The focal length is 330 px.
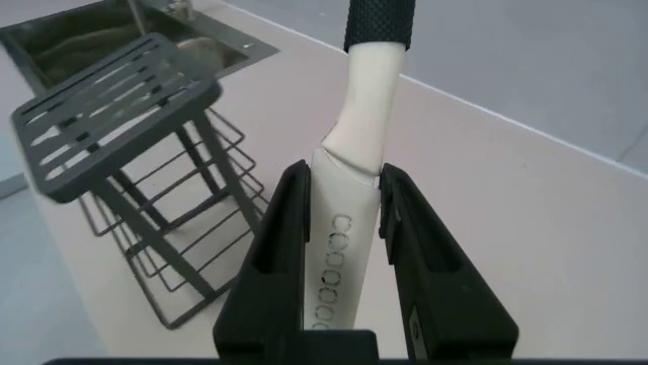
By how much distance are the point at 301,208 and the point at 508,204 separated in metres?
0.356

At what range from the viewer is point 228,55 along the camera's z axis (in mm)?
687

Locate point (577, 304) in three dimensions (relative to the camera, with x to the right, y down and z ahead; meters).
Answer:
(0.236, 0.111, 0.300)

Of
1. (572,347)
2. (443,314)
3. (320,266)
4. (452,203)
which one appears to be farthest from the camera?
(452,203)

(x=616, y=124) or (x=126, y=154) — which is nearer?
(x=126, y=154)

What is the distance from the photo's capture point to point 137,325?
0.319 meters

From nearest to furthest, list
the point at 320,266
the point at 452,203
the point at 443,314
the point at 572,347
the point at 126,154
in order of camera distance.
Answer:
the point at 443,314 → the point at 320,266 → the point at 126,154 → the point at 572,347 → the point at 452,203

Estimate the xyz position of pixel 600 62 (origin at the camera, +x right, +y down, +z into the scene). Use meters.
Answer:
(0.334, -0.147, 0.388)

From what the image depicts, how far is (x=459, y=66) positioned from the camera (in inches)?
20.47

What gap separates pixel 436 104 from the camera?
50.4 centimetres

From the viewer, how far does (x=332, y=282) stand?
0.125m

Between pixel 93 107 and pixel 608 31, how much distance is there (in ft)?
1.689

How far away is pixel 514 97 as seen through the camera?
47.4cm

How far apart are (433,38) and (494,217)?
1.044 feet

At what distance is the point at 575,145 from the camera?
434mm

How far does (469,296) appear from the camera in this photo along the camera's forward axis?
0.231ft

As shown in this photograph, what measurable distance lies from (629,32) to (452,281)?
0.457m

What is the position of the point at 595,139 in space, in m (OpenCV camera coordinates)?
(0.357, -0.059, 0.423)

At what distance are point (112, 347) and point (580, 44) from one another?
61.3cm

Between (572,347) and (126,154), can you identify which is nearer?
(126,154)

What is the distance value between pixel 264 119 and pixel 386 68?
0.438 meters

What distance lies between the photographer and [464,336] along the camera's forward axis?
63 mm

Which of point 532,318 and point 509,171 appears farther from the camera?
point 509,171
